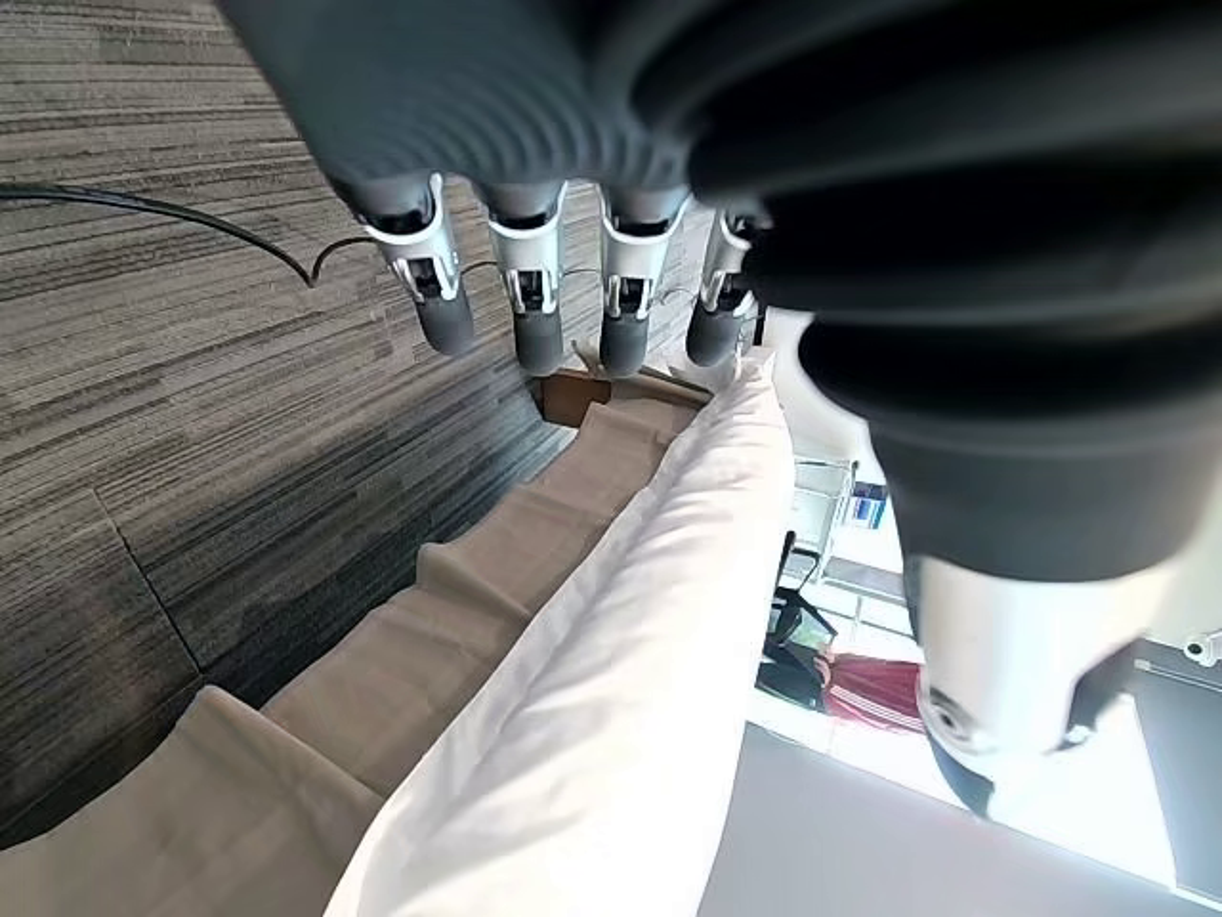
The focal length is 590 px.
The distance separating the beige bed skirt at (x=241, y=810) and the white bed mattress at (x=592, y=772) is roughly 0.28 m.
